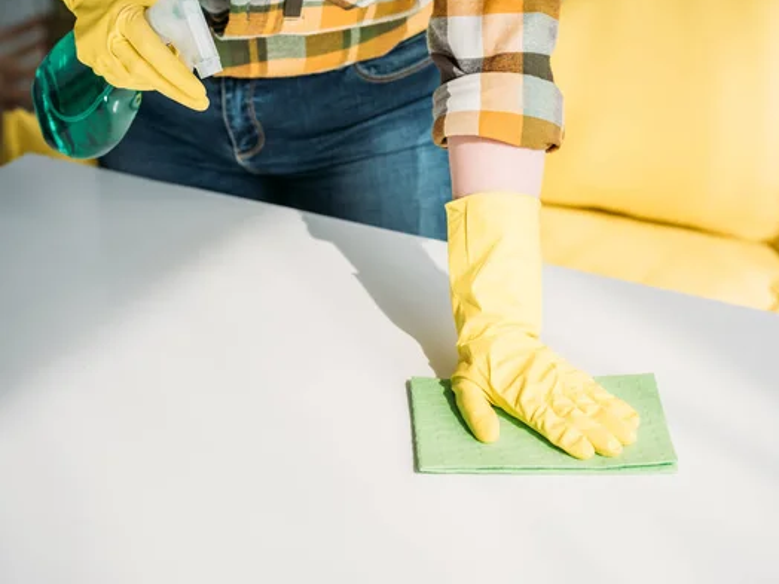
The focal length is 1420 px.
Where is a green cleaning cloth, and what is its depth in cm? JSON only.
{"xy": [528, 443], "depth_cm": 113.9}
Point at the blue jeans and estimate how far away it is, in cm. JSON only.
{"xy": [308, 143], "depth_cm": 142.6}
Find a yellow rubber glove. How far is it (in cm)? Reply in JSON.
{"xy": [515, 333], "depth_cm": 118.7}
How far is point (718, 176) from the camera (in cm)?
156.7
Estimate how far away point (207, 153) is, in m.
1.48
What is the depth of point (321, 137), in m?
1.43
